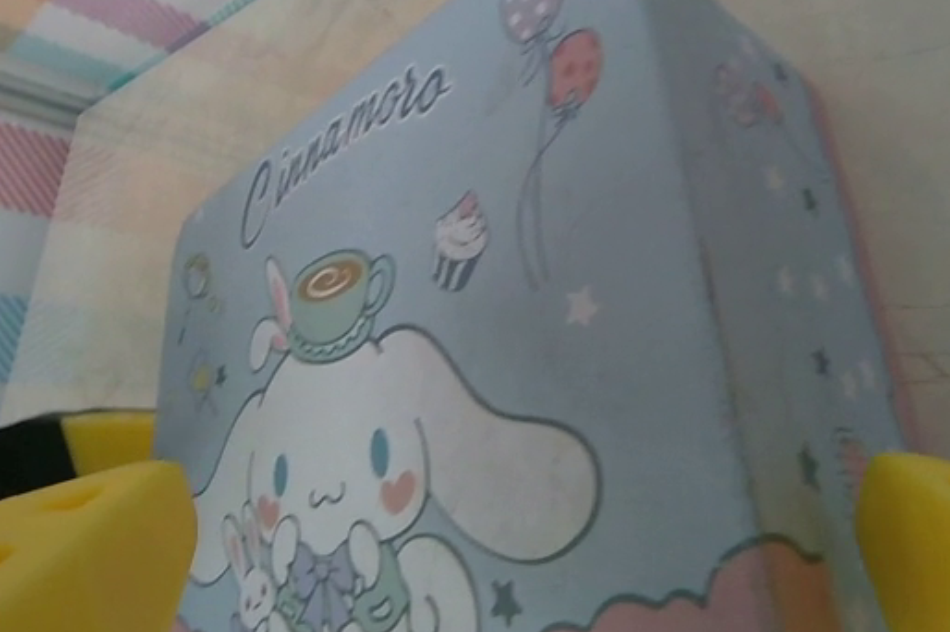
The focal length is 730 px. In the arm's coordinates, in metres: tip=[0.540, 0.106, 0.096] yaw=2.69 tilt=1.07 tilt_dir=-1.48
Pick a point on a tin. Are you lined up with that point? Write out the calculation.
Tin: pixel (538, 331)
Spot straight below the gripper: (555, 497)
Gap right in the picture ≈ -0.002 m
Gap up in the picture ≈ 0.022 m
Picture right, in the arm's axes = (cos(yaw), sin(yaw)) = (cos(2.69), sin(2.69)) = (-0.900, 0.436)
Picture up, in the arm's axes = (-sin(yaw), cos(yaw)) = (-0.436, -0.900)
Move = gap right × picture right + gap up × picture up = -0.002 × (-0.900, 0.436) + 0.022 × (-0.436, -0.900) = (-0.008, -0.021) m
Goal = tip + move = (0.540, 0.106) + (-0.008, -0.021) = (0.532, 0.085) m
Length of the move = √((-0.008)² + (-0.021)²) = 0.022 m
Lined up (within 0.02 m)? 0.022 ≥ 0.02, so no
